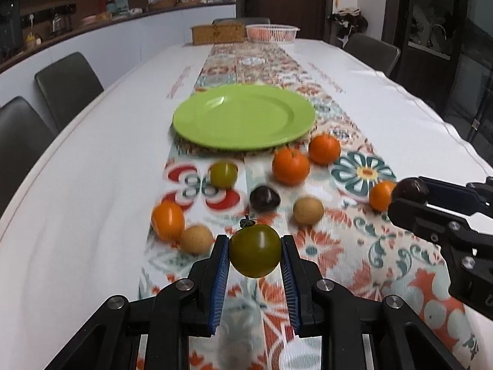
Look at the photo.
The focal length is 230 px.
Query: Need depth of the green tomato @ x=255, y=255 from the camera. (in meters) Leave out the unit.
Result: 0.103
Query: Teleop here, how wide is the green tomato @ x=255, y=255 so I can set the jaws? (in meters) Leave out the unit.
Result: 0.027
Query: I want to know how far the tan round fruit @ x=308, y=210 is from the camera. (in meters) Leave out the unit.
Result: 0.201
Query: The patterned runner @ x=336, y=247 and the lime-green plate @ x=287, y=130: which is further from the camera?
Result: lime-green plate
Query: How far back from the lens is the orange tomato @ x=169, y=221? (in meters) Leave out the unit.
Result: 0.188
